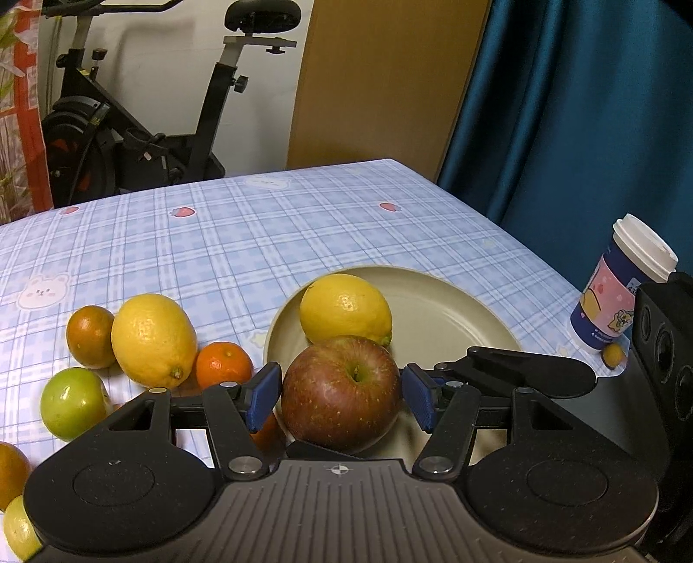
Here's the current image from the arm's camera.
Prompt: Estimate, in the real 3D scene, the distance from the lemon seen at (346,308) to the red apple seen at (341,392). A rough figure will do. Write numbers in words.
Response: Seven centimetres

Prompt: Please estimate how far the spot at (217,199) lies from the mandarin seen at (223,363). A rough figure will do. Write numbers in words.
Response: Twenty-six centimetres

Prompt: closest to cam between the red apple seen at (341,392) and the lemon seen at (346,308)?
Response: The red apple

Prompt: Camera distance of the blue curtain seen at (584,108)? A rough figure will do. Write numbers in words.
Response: Thirty-one centimetres

